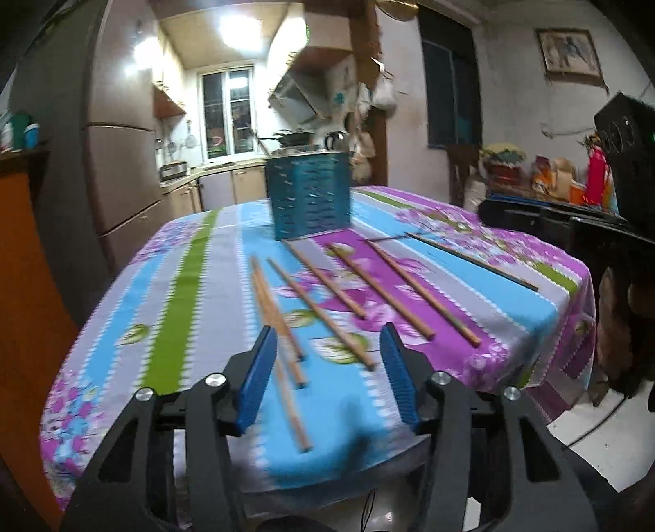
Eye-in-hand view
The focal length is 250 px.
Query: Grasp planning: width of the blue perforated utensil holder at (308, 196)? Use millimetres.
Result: 135 millimetres.
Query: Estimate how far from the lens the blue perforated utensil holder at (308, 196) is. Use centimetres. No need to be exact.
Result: 38 centimetres.
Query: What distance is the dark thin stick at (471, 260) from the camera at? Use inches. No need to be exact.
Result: 12 inches.
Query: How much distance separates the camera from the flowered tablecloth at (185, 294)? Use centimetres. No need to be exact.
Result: 27 centimetres.
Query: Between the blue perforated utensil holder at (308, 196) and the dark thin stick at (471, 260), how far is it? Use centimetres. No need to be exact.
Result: 26 centimetres.
